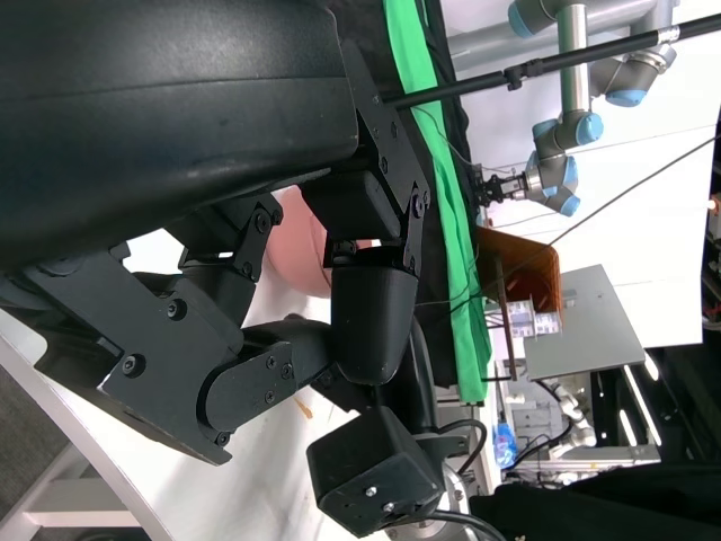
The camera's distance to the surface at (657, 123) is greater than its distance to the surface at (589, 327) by 0.40 metres.
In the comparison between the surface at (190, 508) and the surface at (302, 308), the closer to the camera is the surface at (190, 508).
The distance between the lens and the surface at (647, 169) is 2.01 metres.
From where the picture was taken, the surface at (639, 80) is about 1.50 metres away.
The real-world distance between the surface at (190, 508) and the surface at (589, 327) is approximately 1.51 metres.
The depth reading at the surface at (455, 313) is 1.04 metres.
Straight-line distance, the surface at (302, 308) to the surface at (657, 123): 2.07 metres.
